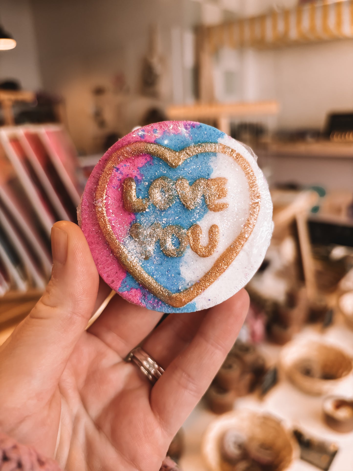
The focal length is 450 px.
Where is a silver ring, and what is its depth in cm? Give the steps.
Pixel: (146, 364)
Edge pixels: (132, 351), (159, 377)
Span in pixels = √((159 - 132)² + (377 - 351)²) = 37 px
True span ≈ 1.6 cm
Depth = focal length · true span / span in pixels = 450 · 1.6 / 37 = 19.5 cm
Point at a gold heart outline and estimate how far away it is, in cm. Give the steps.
Pixel: (174, 163)
Edge pixels: (163, 146), (187, 303)
Span in pixels = √((187 - 163)² + (303 - 146)²) = 159 px
True span ≈ 6.0 cm
Depth = focal length · true span / span in pixels = 450 · 6.0 / 159 = 17.0 cm
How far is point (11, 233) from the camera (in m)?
0.232
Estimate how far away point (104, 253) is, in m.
0.171
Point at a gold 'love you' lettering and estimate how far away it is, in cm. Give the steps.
Pixel: (174, 189)
Edge pixels: (123, 196), (227, 191)
Span in pixels = √((227 - 123)² + (196 - 191)²) = 104 px
True span ≈ 3.9 cm
Depth = focal length · true span / span in pixels = 450 · 3.9 / 104 = 16.9 cm
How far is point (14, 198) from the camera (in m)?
0.231
